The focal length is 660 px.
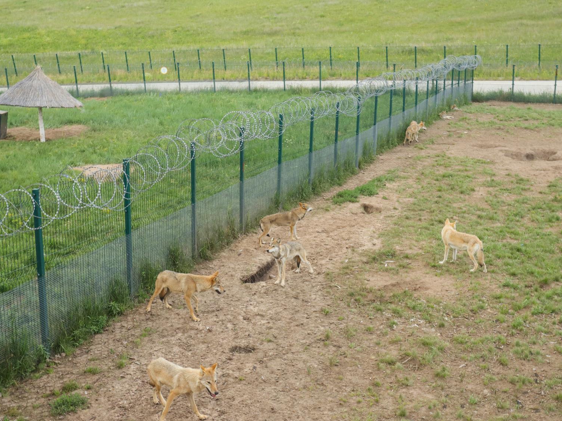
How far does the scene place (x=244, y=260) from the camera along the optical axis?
12.5 m

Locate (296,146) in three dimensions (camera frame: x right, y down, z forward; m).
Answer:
(0.41, -1.66, 17.26)

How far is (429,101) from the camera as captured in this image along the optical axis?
2650 centimetres

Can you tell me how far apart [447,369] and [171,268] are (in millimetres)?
5039

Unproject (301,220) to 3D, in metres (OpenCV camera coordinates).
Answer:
(0.46, 0.23, 14.88)

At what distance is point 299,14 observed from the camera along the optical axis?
7305 cm

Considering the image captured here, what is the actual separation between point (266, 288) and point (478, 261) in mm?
3873

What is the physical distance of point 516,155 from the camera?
67.6 ft

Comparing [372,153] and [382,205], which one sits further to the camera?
[372,153]

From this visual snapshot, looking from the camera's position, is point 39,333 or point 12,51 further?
point 12,51

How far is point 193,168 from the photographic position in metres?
12.0

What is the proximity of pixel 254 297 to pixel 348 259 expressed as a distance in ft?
7.89

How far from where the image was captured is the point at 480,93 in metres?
32.3

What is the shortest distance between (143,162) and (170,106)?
15.7 m

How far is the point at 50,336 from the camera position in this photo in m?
8.87

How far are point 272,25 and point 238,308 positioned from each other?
62311 mm

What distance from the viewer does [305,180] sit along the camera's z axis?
1636cm

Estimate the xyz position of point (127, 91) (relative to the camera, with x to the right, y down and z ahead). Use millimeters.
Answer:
(-8212, -6398, 35508)

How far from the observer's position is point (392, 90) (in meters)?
22.5

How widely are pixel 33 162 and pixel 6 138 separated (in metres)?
5.27

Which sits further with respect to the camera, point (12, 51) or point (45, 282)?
point (12, 51)

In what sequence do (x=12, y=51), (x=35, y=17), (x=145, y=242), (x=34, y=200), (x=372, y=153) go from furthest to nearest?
(x=35, y=17) → (x=12, y=51) → (x=372, y=153) → (x=145, y=242) → (x=34, y=200)

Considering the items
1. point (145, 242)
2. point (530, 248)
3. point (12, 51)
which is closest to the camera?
point (145, 242)
